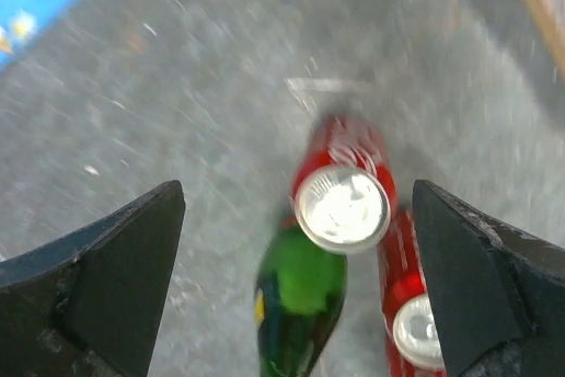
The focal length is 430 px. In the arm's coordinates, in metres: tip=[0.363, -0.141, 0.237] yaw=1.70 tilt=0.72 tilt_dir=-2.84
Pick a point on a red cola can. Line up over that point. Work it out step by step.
Red cola can: pixel (403, 270)
Going straight down, the gripper lands at: (336, 109)
Error right in the image ≈ 0.051 m
Error up in the image ≈ -0.095 m
Image right, in the arm's axes = (cos(yaw), sin(yaw)) = (cos(1.70), sin(1.70)) = (-0.129, 0.992)
Image up, in the arm's axes = (-sin(yaw), cos(yaw)) = (-0.992, -0.129)
Move = error right * image right + error up * image up = 0.051 * (-0.129, 0.992) + (-0.095) * (-0.992, -0.129) = (0.088, 0.063) m
Target = tip + move = (0.363, -0.141) + (0.088, 0.063) = (0.451, -0.078) m
Length of the move = sqrt(0.088^2 + 0.063^2) = 0.108 m
Lined up before moving (within 0.02 m)? 0.108 >= 0.02, so no
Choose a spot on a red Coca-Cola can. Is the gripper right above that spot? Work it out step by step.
Red Coca-Cola can: pixel (343, 195)
Going straight down, the gripper lands at: (336, 109)
Error right in the image ≈ 0.012 m
Error up in the image ≈ -0.036 m
Image right, in the arm's axes = (cos(yaw), sin(yaw)) = (cos(1.70), sin(1.70)) = (-0.129, 0.992)
Image up, in the arm's axes = (-sin(yaw), cos(yaw)) = (-0.992, -0.129)
Move = error right * image right + error up * image up = 0.012 * (-0.129, 0.992) + (-0.036) * (-0.992, -0.129) = (0.034, 0.017) m
Target = tip + move = (0.363, -0.141) + (0.034, 0.017) = (0.397, -0.124) m
Length of the move = sqrt(0.034^2 + 0.017^2) = 0.038 m
Lined up (within 0.02 m)? 0.038 >= 0.02, so no
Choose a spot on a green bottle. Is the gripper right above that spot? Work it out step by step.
Green bottle: pixel (301, 278)
Going straight down, the gripper lands at: (336, 109)
Error right in the image ≈ -0.016 m
Error up in the image ≈ -0.101 m
Image right, in the arm's axes = (cos(yaw), sin(yaw)) = (cos(1.70), sin(1.70)) = (-0.129, 0.992)
Image up, in the arm's axes = (-sin(yaw), cos(yaw)) = (-0.992, -0.129)
Move = error right * image right + error up * image up = -0.016 * (-0.129, 0.992) + (-0.101) * (-0.992, -0.129) = (0.102, -0.003) m
Target = tip + move = (0.363, -0.141) + (0.102, -0.003) = (0.465, -0.144) m
Length of the move = sqrt(0.102^2 + (-0.003)^2) = 0.102 m
Lined up (within 0.02 m)? 0.102 >= 0.02, so no
